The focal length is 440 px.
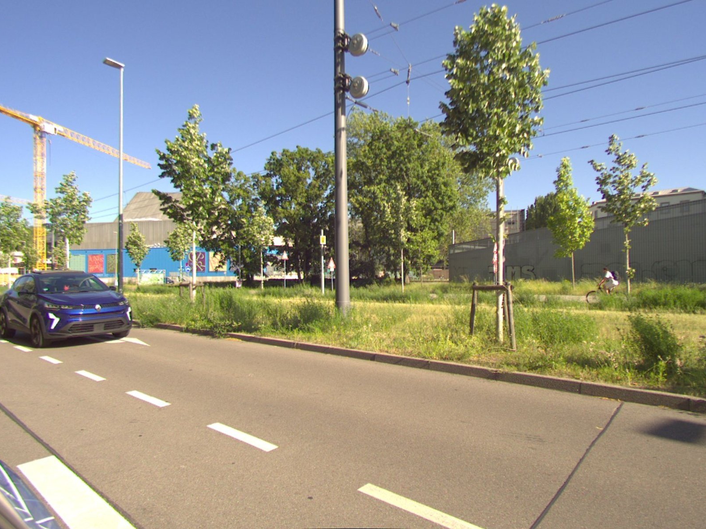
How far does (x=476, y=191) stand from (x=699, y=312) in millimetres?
42305

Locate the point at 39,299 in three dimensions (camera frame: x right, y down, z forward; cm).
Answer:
(-691, 75, 980)

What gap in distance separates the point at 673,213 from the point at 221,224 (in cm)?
4400

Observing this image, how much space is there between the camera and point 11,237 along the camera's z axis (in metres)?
26.8

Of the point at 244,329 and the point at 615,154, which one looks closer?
the point at 244,329

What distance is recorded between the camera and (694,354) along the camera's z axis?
5.40m

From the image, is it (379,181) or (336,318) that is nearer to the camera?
(336,318)

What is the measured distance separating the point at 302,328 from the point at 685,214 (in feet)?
107

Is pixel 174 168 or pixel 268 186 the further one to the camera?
pixel 268 186

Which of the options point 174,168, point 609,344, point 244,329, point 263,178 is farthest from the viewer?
point 263,178

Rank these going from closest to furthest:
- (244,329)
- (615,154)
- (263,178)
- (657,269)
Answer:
1. (244,329)
2. (615,154)
3. (657,269)
4. (263,178)

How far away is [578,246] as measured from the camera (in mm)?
29302

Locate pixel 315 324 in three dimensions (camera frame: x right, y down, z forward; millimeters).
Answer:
(-790, 1224, 9226)

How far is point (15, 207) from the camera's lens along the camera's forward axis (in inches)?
1073

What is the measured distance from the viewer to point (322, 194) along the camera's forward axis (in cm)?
4874

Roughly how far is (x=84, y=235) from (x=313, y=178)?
3553 cm

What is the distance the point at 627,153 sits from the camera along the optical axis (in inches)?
590

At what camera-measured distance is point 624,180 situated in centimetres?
1526

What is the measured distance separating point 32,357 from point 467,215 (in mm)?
47617

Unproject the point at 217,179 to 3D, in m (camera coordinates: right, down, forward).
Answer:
(-4.17, -2.56, 13.63)

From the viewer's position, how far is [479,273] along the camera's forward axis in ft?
137

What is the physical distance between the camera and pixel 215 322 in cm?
1141

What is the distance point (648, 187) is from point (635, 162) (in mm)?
1093
